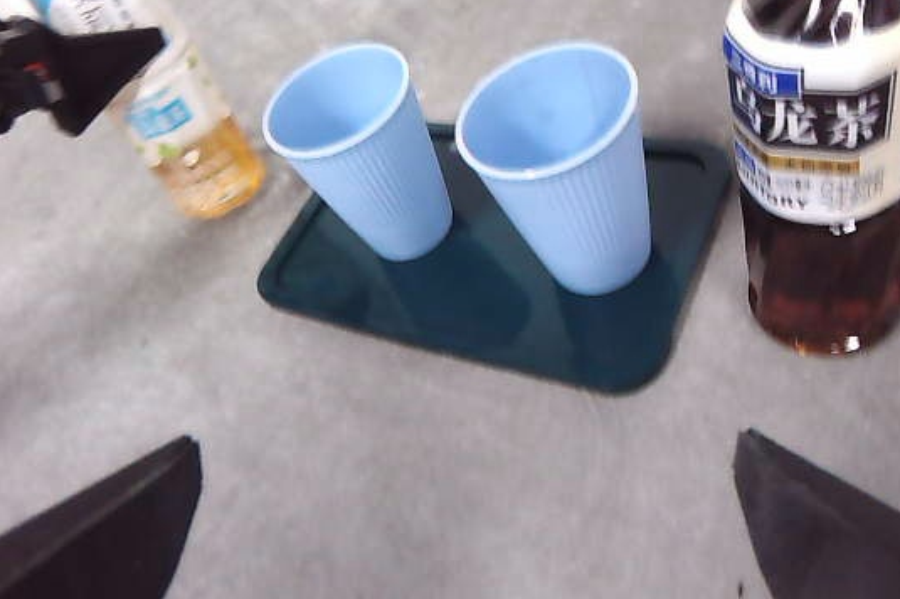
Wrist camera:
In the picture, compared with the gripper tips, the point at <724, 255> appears higher.
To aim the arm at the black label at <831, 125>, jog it 109 millimetres to the right and 31 millimetres up.
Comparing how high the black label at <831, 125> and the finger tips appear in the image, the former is higher.
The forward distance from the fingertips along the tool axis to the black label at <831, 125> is 127 millimetres.
